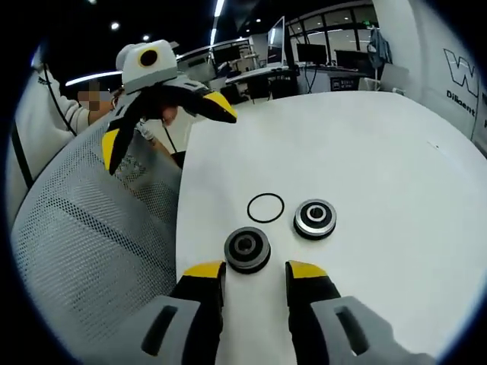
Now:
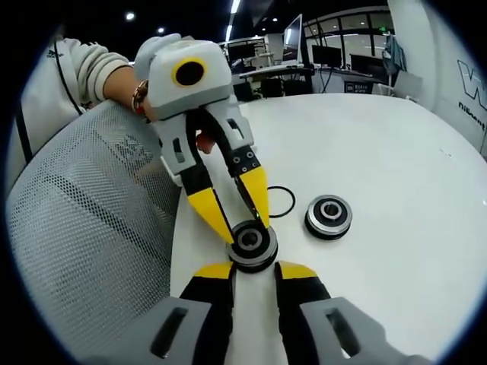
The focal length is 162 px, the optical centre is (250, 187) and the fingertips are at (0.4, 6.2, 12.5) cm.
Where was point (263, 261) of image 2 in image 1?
[258, 263]
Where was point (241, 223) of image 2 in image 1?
[237, 230]
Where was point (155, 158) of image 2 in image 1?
[148, 169]
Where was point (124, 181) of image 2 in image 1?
[123, 197]
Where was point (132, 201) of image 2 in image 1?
[133, 216]
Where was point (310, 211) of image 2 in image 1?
[298, 215]
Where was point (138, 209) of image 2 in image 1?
[140, 223]
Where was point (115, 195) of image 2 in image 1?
[117, 212]
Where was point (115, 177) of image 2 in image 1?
[115, 195]
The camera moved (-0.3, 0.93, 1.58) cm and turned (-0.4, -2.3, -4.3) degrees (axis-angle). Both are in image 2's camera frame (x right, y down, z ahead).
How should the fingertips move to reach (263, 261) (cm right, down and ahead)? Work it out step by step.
Same point in image 1: (258, 263)
Lens distortion: small
Corrected for the turn = (258, 263) rotated by (0.4, 2.3, 4.3) degrees = (259, 262)
Disparity in x = 259 − 263 = -4 px, too small to triangulate
Depth ≈ 11.2 cm
Right of the camera ≈ 1.0 cm
Down from the camera ≈ 5.5 cm
From the fingertips = (right, down, depth) − fingertips = (1.0, 5.5, 11.2) − (0.4, 6.2, 12.5) = (0.6, -0.7, -1.3) cm
Is that point where the fingertips would close? yes
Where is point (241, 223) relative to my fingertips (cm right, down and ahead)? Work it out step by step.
Same point in image 1: (237, 230)
Lens distortion: small
Corrected for the turn = (237, 230) rotated by (0.4, 2.3, 4.3) degrees = (240, 228)
Disparity in y = 228 − 223 = 5 px, too small to triangulate
Depth ≈ 13.5 cm
Right of the camera = (x − centre x) × depth / focal length = (241 − 250) × 13.5 / 162 = -0.8 cm
Down from the camera = (y − centre y) × depth / focal length = (223 − 187) × 13.5 / 162 = 3.0 cm
From the fingertips = (right, down, depth) − fingertips = (-0.8, 3.0, 13.5) − (0.4, 6.2, 12.5) = (-1.2, -3.2, 1.0) cm
Is that point where the fingertips would close? no
